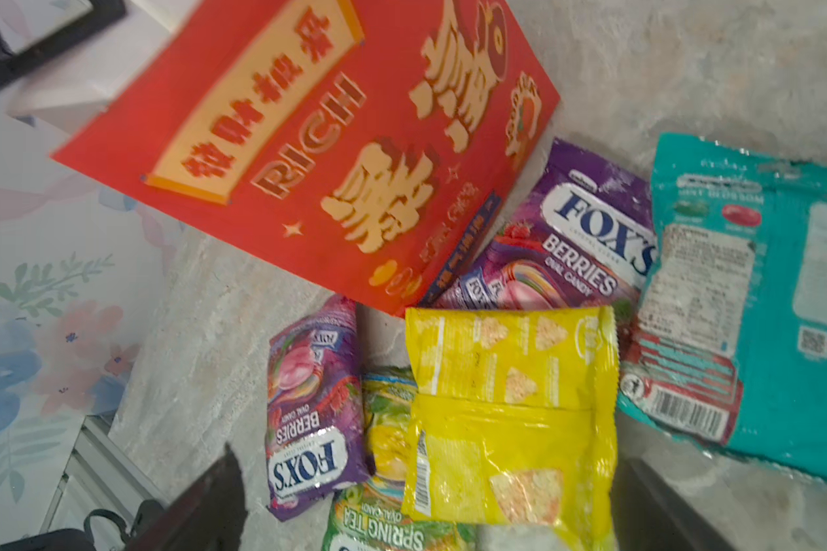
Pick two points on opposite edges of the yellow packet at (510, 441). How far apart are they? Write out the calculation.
True size ≈ 12.6 cm
Opposite edges: (412, 440), (616, 444)
Size in pixels = √((616 − 412)² + (444 − 440)²) = 204 px
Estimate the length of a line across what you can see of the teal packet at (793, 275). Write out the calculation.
True size ≈ 14.4 cm
Opposite edges: (764, 460), (811, 163)
Size in pixels = √((811 − 764)² + (460 − 163)²) = 301 px
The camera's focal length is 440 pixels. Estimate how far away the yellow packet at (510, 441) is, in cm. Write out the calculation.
Distance from the camera = focal length × true size / size in pixels = 440 × 12.6 / 204 = 27.2 cm
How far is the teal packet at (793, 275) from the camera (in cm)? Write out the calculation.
Distance from the camera = focal length × true size / size in pixels = 440 × 14.4 / 301 = 21.0 cm
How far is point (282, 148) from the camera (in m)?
0.184
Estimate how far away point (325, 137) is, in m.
0.193
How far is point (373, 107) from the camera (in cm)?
20.1
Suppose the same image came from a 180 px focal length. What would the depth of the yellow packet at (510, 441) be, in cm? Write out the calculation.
Distance from the camera = focal length × true size / size in pixels = 180 × 12.6 / 204 = 11.1 cm
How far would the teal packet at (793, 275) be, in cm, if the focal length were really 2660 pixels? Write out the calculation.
Distance from the camera = focal length × true size / size in pixels = 2660 × 14.4 / 301 = 127.3 cm
